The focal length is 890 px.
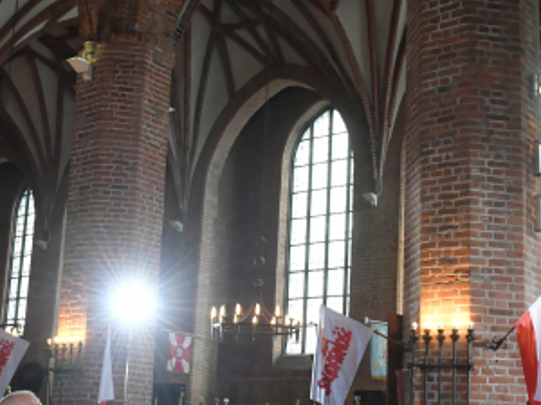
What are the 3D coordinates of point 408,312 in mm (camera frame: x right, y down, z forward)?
(1297, 1041, 8341)

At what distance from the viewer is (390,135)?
1785 centimetres

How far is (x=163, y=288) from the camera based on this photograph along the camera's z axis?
20358 millimetres

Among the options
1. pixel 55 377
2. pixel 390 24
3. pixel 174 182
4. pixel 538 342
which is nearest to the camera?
pixel 538 342

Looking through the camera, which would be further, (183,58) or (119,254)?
(183,58)

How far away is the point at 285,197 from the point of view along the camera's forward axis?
2002 centimetres

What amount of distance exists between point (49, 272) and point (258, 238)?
21.2ft

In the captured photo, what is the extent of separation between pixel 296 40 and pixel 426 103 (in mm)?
10199

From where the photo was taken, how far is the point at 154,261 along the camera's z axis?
11190 millimetres

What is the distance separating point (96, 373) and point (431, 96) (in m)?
5.11

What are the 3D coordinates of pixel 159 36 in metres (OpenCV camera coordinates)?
(-1.48, -2.19, 11.87)

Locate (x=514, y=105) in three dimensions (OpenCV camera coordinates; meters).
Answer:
(2.24, -0.89, 8.31)

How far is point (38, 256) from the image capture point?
23204 millimetres

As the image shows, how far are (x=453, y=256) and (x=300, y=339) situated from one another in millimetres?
11490

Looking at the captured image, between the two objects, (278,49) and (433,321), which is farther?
(278,49)

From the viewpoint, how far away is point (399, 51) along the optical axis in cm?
1687

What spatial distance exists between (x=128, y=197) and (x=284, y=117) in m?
9.77

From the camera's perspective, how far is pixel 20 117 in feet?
71.8

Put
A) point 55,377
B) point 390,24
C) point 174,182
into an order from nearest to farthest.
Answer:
1. point 55,377
2. point 390,24
3. point 174,182

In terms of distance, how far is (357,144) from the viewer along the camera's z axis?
18.1 m

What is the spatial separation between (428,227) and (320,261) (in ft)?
36.8

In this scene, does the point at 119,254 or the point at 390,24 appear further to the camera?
the point at 390,24

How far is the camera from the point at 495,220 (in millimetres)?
7998
